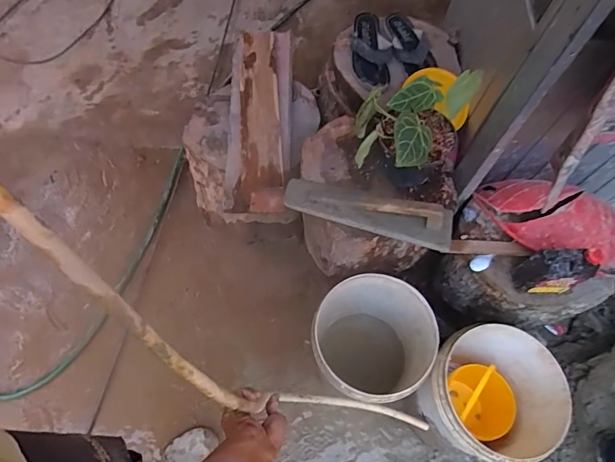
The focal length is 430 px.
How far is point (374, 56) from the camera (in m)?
1.16
